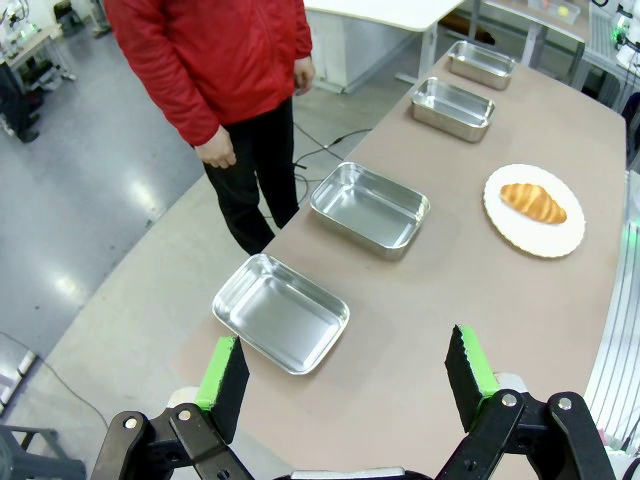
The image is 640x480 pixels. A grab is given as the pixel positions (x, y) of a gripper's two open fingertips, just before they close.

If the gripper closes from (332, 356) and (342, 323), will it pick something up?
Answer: No

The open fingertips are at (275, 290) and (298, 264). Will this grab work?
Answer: Yes

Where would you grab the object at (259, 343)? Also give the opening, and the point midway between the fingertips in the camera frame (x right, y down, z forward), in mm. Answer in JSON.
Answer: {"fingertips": [[252, 365], [274, 336]], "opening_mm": 55, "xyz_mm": [-84, 156, 517]}

